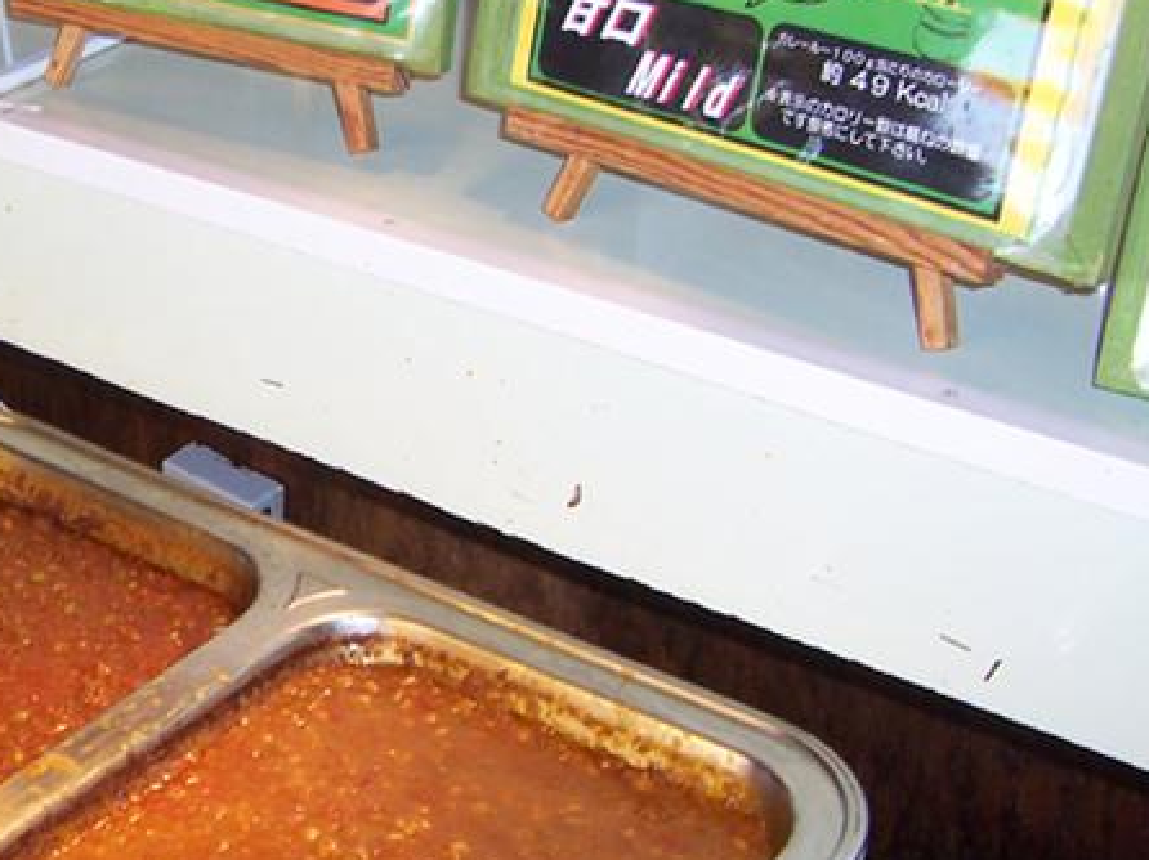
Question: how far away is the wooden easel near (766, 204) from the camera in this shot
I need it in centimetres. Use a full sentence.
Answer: The distance from the camera to the wooden easel near (766, 204) is 112.1 centimeters.

